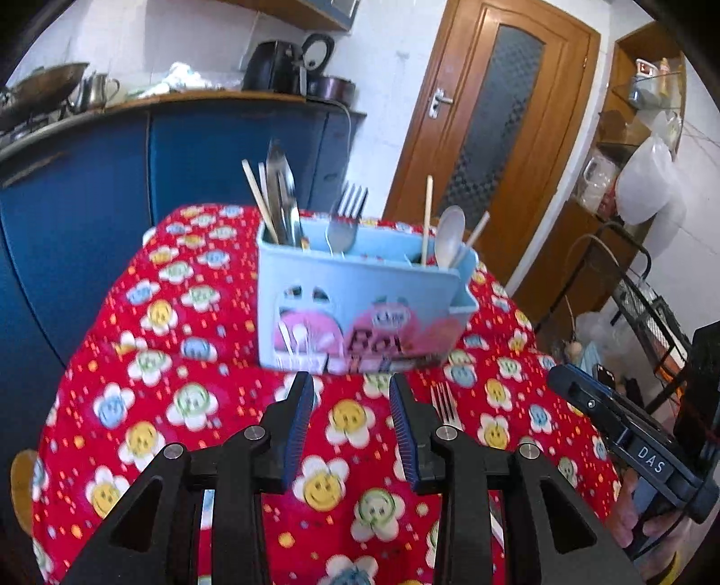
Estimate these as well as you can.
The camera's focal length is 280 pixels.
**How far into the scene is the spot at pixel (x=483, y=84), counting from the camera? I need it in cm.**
95.5 cm

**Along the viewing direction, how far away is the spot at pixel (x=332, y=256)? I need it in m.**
0.171 m

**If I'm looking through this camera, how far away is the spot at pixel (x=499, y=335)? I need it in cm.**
34.7 cm

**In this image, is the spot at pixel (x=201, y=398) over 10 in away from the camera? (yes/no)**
No

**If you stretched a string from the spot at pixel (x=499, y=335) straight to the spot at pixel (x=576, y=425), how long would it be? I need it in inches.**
6.6 in

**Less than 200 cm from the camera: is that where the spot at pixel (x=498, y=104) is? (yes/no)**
Yes

